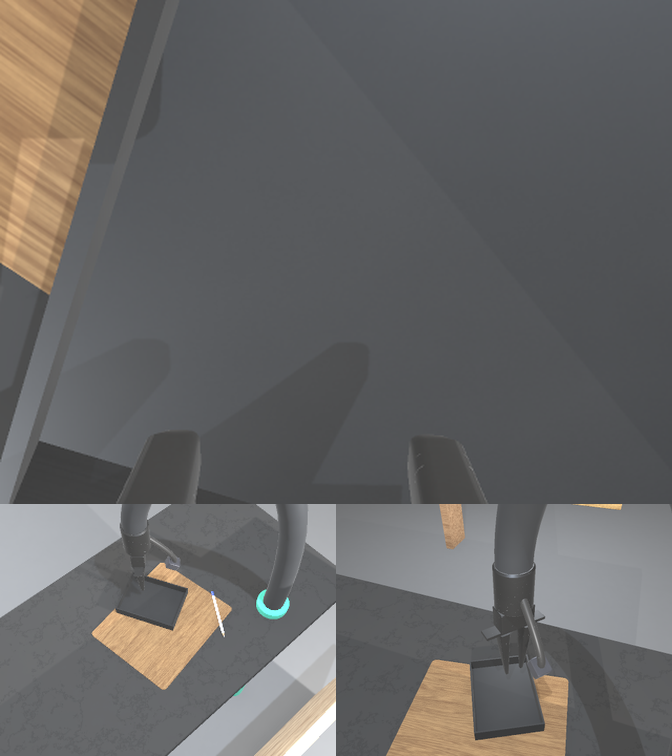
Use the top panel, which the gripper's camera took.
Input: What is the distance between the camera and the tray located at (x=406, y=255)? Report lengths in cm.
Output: Somewhere near 14.1 cm.
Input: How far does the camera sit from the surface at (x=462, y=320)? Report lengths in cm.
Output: Depth: 14.7 cm.
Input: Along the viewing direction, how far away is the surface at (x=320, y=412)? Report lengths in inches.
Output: It's 6.1 in away.
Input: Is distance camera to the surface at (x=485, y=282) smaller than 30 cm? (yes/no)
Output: Yes.
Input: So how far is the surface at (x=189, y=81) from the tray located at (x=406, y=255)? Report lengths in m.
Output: My estimate is 0.044 m.
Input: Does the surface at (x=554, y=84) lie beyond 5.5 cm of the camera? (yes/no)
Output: Yes.
